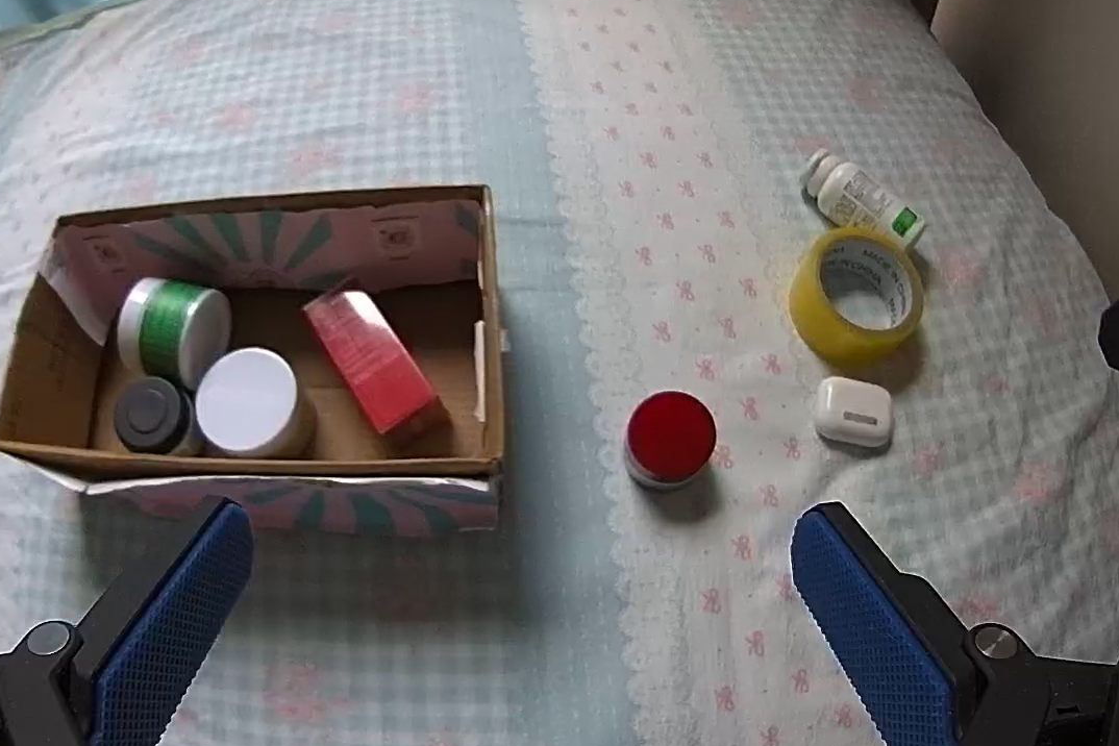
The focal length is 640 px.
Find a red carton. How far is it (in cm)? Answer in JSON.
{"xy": [371, 358], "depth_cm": 37.6}
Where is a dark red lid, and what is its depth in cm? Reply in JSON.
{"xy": [672, 429], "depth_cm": 36.3}
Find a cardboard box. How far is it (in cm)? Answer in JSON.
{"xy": [418, 246], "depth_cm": 40.7}
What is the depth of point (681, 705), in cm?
30.7
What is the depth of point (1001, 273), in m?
0.441
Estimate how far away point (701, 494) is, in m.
0.379
